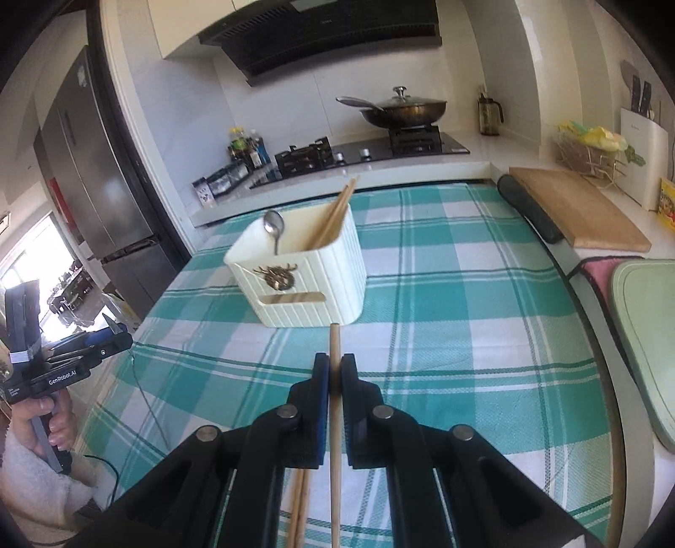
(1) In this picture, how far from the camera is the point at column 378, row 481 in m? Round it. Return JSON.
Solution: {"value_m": 0.19}
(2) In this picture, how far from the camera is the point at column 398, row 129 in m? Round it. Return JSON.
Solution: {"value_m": 0.73}
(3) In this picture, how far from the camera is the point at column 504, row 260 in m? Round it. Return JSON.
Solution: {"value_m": 0.35}
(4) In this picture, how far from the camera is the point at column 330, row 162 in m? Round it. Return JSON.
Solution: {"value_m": 0.81}
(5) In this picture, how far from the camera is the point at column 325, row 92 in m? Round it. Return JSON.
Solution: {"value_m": 0.93}
